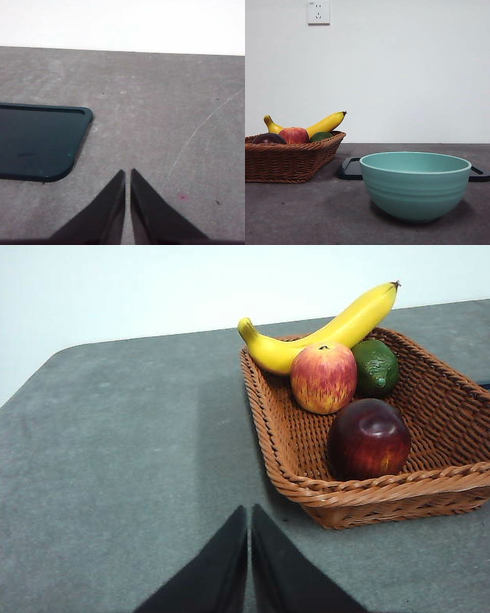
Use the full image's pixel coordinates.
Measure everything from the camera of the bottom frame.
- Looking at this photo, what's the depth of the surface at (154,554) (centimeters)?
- 25.7 cm
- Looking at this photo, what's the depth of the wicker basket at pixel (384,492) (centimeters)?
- 20.7 cm
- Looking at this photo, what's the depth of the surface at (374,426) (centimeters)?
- 25.8 cm
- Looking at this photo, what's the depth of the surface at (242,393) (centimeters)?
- 46.0 cm
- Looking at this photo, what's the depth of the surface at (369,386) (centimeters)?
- 37.5 cm
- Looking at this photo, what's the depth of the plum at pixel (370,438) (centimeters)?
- 25.6 cm
